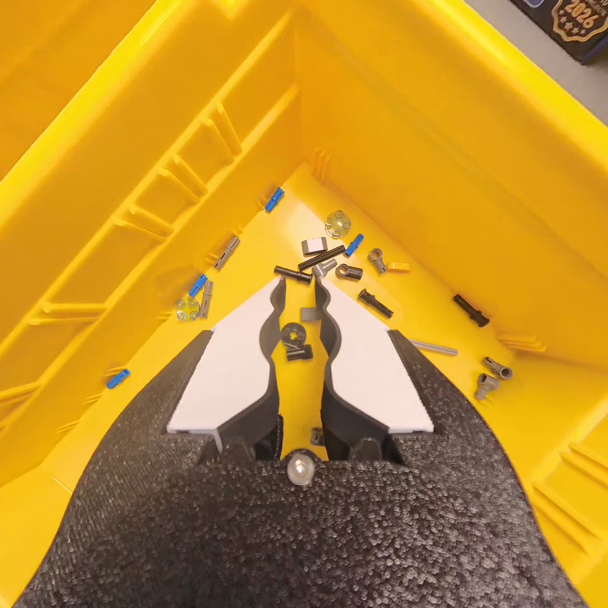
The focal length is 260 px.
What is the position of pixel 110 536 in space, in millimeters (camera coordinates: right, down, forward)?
(-32, 39, 43)

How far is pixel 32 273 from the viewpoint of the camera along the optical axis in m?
0.080

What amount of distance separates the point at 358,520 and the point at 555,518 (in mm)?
114

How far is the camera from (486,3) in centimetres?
15.9

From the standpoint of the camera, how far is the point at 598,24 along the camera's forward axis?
14.1 cm

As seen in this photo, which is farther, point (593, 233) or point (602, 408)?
point (602, 408)

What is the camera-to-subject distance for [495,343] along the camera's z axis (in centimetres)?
16.1

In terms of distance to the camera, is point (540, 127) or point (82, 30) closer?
point (540, 127)

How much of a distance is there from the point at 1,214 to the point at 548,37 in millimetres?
285

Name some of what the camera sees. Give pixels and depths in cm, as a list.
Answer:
- yellow bin (427,164): 9.9 cm
- black pin (293,273): 15.6 cm

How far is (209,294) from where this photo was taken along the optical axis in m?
0.158

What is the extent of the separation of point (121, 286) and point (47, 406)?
7.9cm

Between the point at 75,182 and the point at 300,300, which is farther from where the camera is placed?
the point at 300,300

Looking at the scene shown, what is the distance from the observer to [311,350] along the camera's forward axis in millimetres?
155

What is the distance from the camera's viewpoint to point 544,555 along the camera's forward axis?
0.044 m

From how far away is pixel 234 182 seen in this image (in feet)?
0.404

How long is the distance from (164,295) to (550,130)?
0.166m

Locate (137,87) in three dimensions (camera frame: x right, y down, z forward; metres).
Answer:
(-0.044, -0.057, 0.067)
